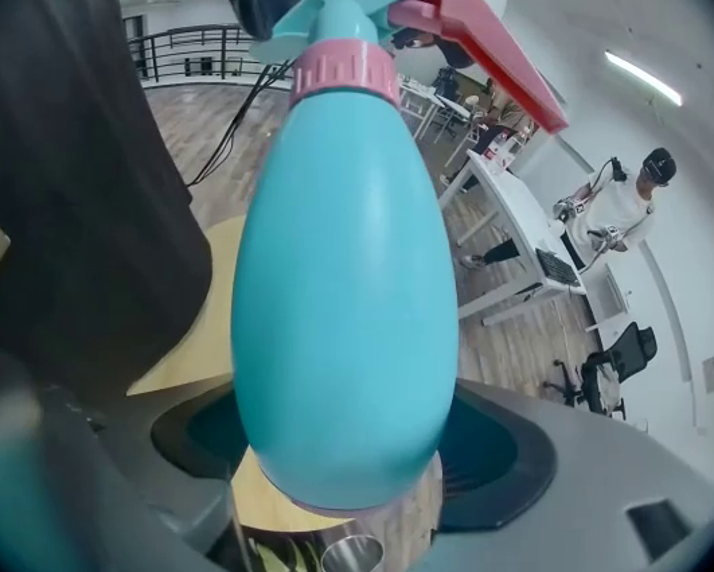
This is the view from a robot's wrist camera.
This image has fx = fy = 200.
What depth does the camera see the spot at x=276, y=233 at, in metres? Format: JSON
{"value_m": 0.108}

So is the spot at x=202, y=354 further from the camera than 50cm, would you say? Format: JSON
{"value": false}

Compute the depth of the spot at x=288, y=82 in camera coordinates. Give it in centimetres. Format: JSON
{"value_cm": 271.0}

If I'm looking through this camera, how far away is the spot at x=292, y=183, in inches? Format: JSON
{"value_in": 4.2}

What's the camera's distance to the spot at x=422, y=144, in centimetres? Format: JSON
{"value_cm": 294.4}

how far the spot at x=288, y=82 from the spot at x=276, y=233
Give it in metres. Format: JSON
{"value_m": 4.823}

